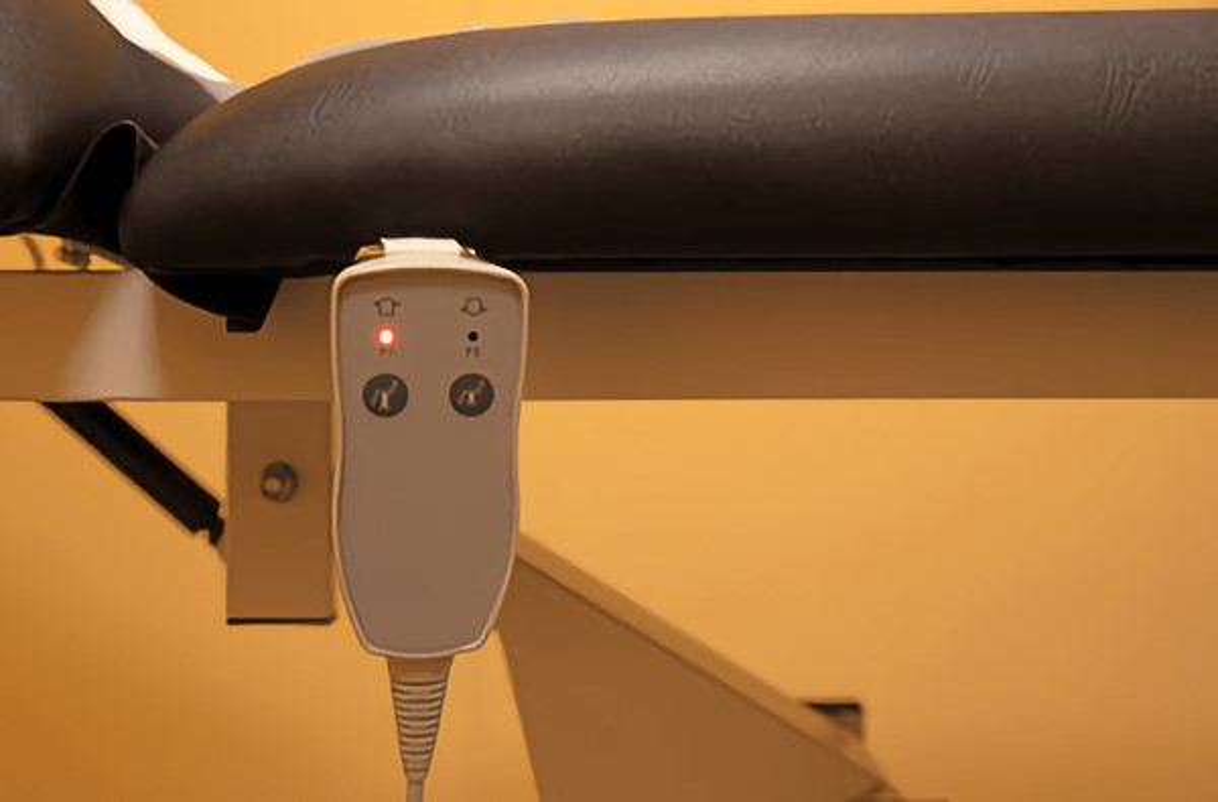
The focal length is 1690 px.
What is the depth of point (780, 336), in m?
0.74
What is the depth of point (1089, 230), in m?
0.63
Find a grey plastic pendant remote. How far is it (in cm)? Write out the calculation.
Location: (427, 443)
Opposite edges: (423, 654), (431, 240)
Apparent size = √((431 − 423)² + (654 − 240)²) = 414 px
Physical size ≈ 15.3 cm
Distance = focal length × physical size ÷ apparent size = 1690 × 15.3 ÷ 414 = 62.5 cm
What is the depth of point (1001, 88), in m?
0.62
